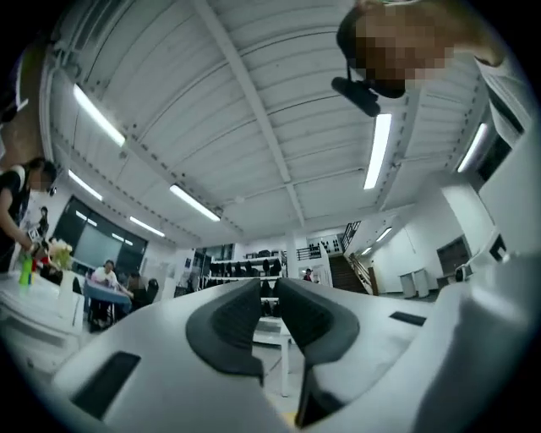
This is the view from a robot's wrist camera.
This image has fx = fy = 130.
Question: Depth estimate for point (199,208), please. Reply in plain English.
Answer: 2.3 meters from the camera.

Question: Depth-wise, which is further back, point (359,167) or point (319,188)? Reply in plain English.
Answer: Point (319,188) lies farther out.

Question: whether point (316,141) is farther from the viewer than point (160,198)
Answer: no

Question: Relative to the camera, is point (213,172) nearer than point (272,287)?
Answer: yes

Question: Estimate the true distance between point (319,188) and point (272,287). Reply in plain English.
Answer: About 2.3 meters apart.

